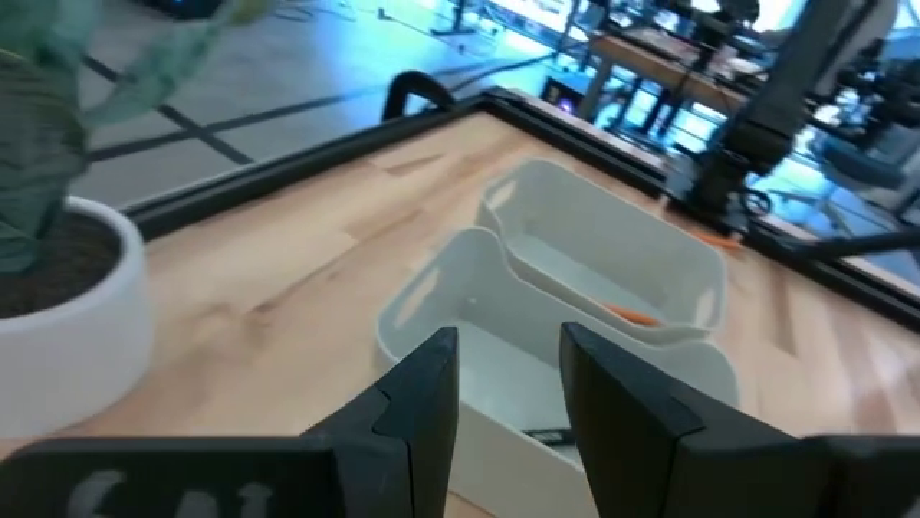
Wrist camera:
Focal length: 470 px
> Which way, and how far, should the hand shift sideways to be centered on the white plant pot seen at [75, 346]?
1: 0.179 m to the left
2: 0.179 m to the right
1
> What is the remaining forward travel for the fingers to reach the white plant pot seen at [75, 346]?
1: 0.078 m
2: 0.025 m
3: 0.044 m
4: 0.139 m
1
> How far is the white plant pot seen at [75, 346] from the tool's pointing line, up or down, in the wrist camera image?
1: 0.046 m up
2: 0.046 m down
2
